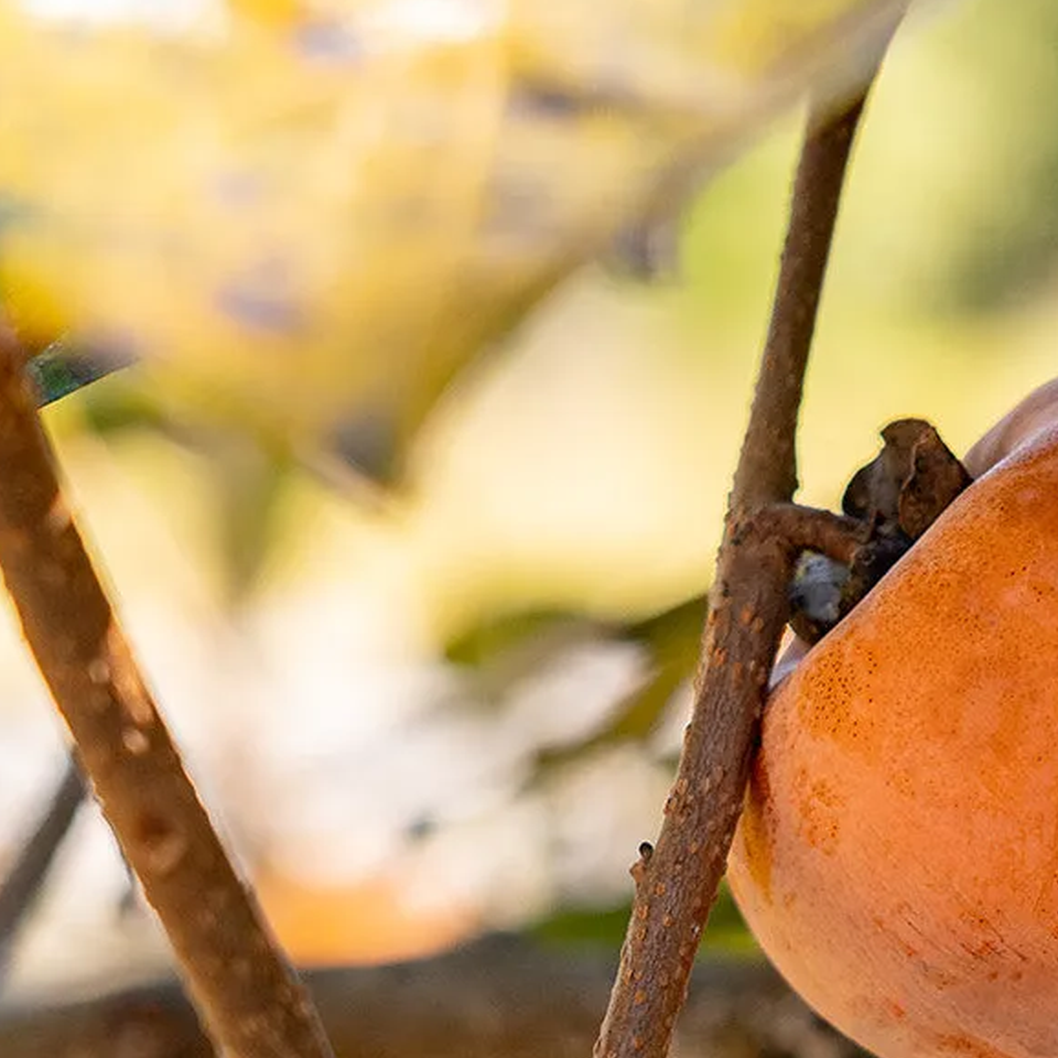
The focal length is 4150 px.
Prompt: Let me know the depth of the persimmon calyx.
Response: 0.324 meters

